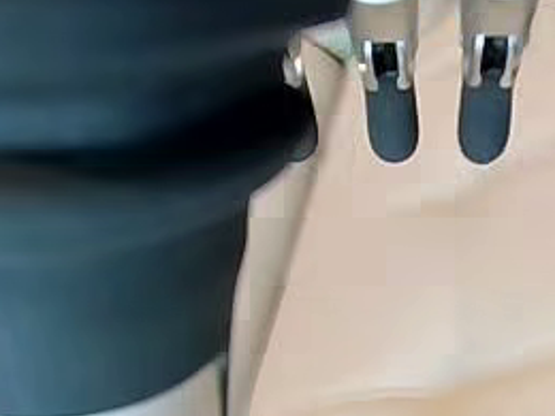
In this photo, of the spot at (502, 278) and the spot at (511, 69), the one closer to the camera is the spot at (511, 69).
The spot at (176, 346) sits 6.2 cm from the camera.
Between the spot at (502, 11) and the spot at (481, 120), the one that lies farther from the camera is the spot at (481, 120).
Taking depth into account, the spot at (502, 11) and the spot at (502, 278) are 34.8 cm apart.
Along the camera's viewing axis, the spot at (306, 231) is 70.4 cm out.
